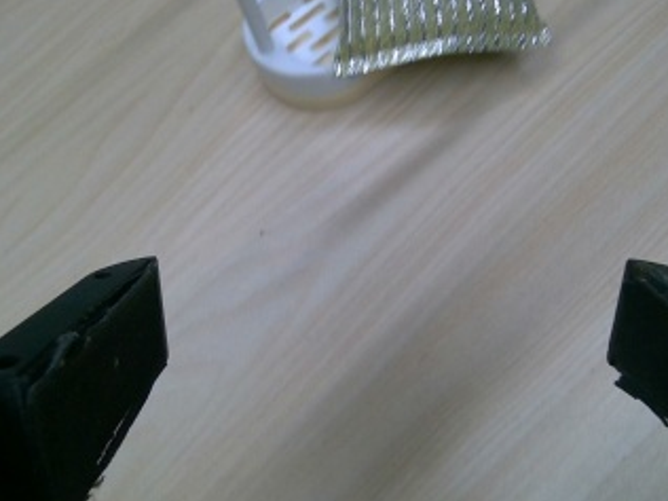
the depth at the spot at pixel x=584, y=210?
189 mm
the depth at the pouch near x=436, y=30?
200 mm
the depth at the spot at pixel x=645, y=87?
201 mm
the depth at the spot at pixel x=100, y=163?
233 mm
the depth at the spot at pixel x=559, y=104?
205 mm
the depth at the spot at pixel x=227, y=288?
203 mm
